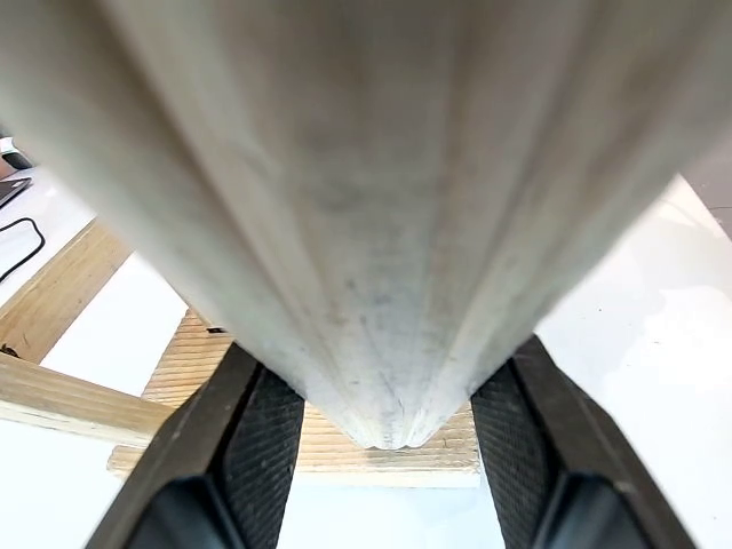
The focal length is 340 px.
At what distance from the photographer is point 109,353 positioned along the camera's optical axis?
26.3cm

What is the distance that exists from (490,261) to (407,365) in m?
0.03

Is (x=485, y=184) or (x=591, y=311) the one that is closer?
(x=485, y=184)

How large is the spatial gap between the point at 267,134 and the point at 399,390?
5.2 cm

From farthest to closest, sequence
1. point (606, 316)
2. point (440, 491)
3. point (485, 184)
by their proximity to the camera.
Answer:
1. point (606, 316)
2. point (440, 491)
3. point (485, 184)

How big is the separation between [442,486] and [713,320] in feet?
0.71

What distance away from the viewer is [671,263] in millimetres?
264

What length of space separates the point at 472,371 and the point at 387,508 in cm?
13.6

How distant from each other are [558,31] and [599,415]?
0.187 feet

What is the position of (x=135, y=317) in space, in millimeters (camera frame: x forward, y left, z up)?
(284, 197, -17)

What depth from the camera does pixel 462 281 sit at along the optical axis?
4.8 centimetres

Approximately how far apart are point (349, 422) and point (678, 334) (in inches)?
9.67

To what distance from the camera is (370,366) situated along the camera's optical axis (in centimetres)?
6.3

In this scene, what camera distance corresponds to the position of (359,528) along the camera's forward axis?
0.547 ft

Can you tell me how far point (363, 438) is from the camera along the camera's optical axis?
102 mm

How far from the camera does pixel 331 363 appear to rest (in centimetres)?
6.3

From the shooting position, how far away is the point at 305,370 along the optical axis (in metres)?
0.07

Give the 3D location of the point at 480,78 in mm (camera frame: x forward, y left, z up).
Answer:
(31, -9, 20)

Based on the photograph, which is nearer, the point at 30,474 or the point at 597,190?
the point at 597,190

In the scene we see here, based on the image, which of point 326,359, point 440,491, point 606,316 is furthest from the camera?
point 606,316

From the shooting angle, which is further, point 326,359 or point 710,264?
point 710,264

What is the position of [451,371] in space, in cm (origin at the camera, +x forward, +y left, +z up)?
(6.7, -1.4, -1.4)

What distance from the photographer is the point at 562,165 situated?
0.04 metres
